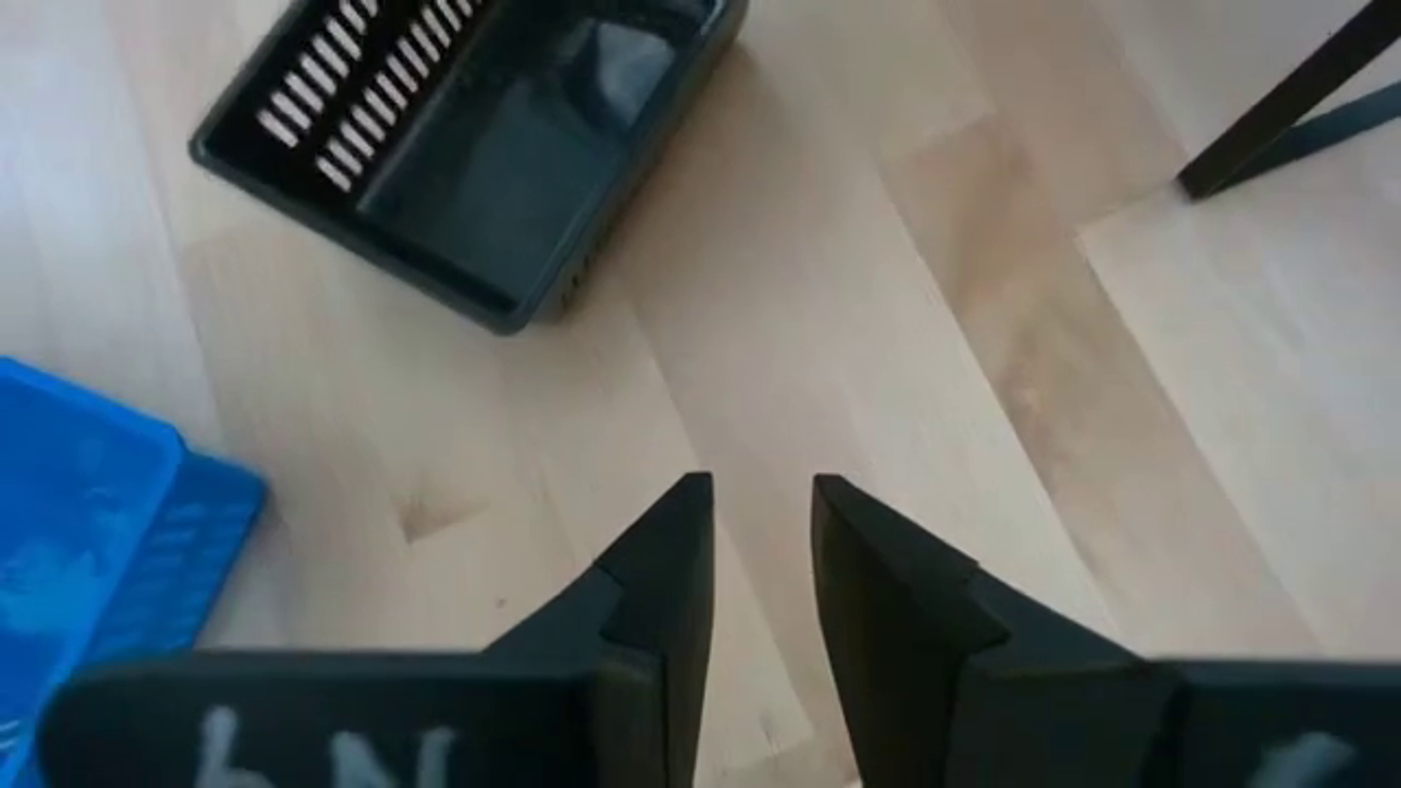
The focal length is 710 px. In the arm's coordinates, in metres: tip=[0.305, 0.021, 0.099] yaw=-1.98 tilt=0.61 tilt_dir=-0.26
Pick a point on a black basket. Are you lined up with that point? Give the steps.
Black basket: at (445, 128)
Spot straight below the gripper: (771, 543)
Offset right in the image: about -0.115 m
Offset up in the image: about 0.147 m
Image right, in the arm's axes = (cos(yaw), sin(yaw)) = (cos(-1.98), sin(-1.98)) = (-0.398, -0.917)
Image up, in the arm's axes = (-sin(yaw), cos(yaw)) = (0.917, -0.398)
Move = offset right * image right + offset up * image up = -0.115 * (-0.398, -0.917) + 0.147 * (0.917, -0.398) = (0.181, 0.047) m
Goal = tip + move = (0.305, 0.021) + (0.181, 0.047) = (0.486, 0.068) m
Distance to move = sqrt(0.181^2 + 0.047^2) = 0.187 m
Lined up (within 0.02 m)? 0.187 >= 0.02, so no
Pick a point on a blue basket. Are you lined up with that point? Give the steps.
Blue basket: at (119, 489)
Spot straight below the gripper: (771, 543)
Offset right in the image: about -0.215 m
Offset up in the image: about 0.017 m
Image right, in the arm's axes = (cos(yaw), sin(yaw)) = (cos(-1.98), sin(-1.98)) = (-0.398, -0.917)
Image up, in the arm's axes = (-sin(yaw), cos(yaw)) = (0.917, -0.398)
Move = offset right * image right + offset up * image up = -0.215 * (-0.398, -0.917) + 0.017 * (0.917, -0.398) = (0.101, 0.190) m
Goal = tip + move = (0.305, 0.021) + (0.101, 0.190) = (0.406, 0.211) m
Distance to move = sqrt(0.101^2 + 0.190^2) = 0.215 m
Lined up (within 0.02 m)? 0.215 >= 0.02, so no
